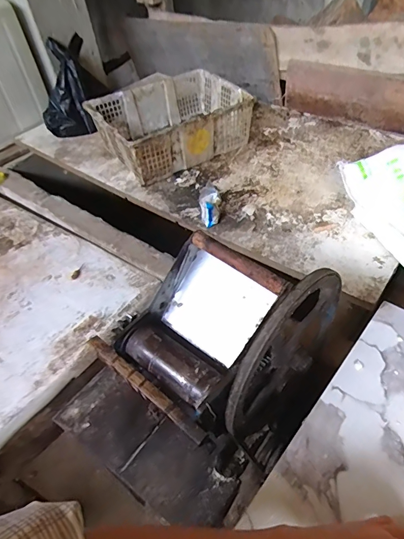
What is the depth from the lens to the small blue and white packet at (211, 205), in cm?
108.3
